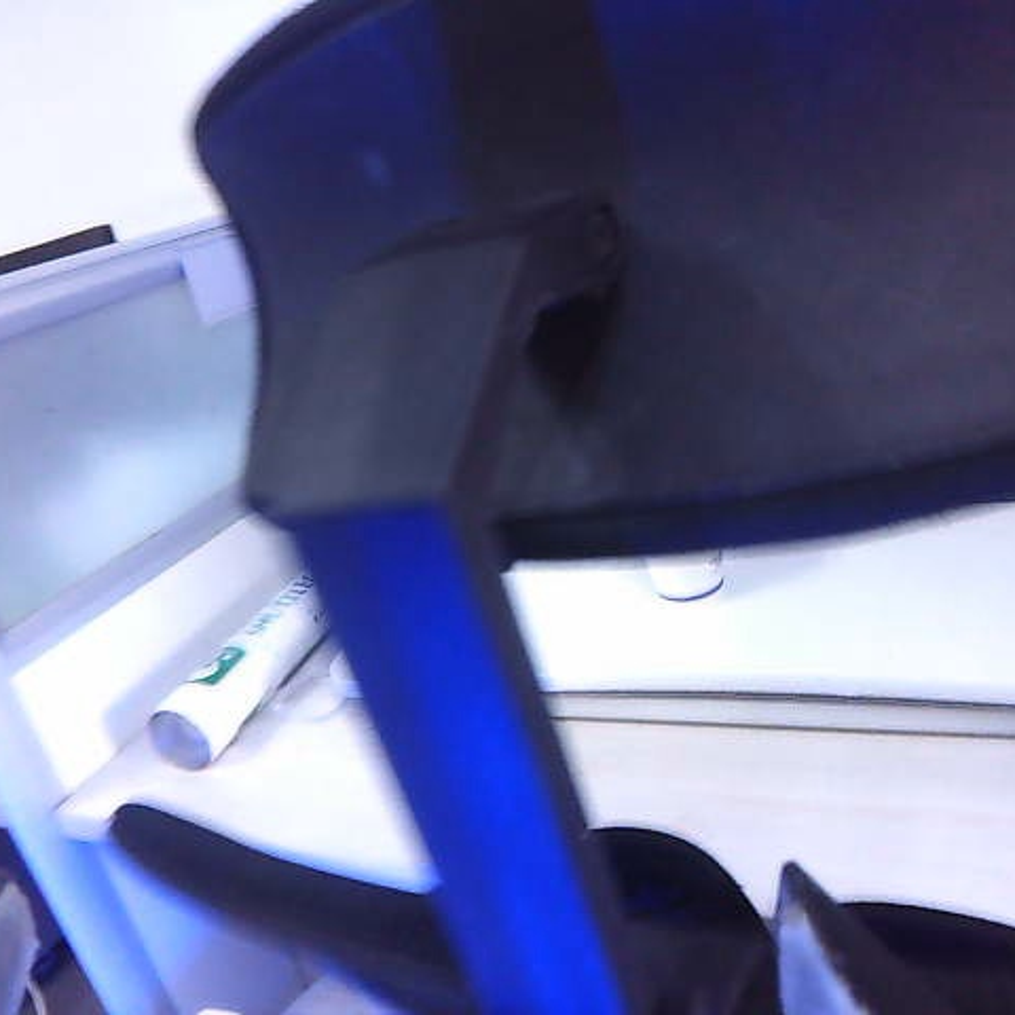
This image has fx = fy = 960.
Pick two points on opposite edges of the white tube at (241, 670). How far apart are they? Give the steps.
Real size ≈ 6.7 cm
Opposite edges: (220, 650), (267, 696)
Size in the image = sqrt((267 - 220)^2 + (696 - 650)^2) = 66 px
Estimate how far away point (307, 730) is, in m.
0.911
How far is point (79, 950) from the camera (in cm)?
90.2
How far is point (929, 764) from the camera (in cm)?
65.6
